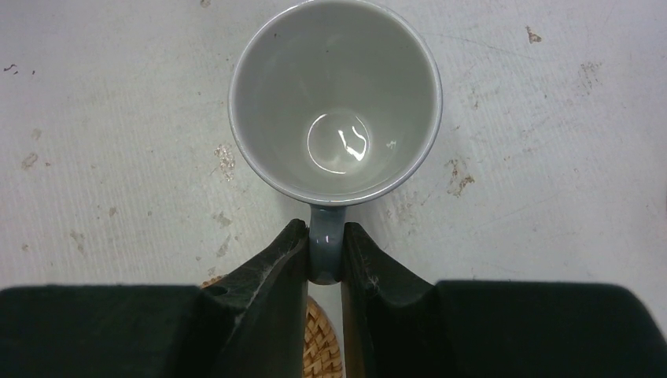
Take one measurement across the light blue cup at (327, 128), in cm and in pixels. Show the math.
Physical size ~ 6.7 cm
Endpoints: (237, 65), (402, 181)
Size in pixels = sqrt((402 - 237)**2 + (181 - 65)**2) = 202 px
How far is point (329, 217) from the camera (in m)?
0.129
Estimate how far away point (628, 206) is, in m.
0.185
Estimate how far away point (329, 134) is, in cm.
15.6
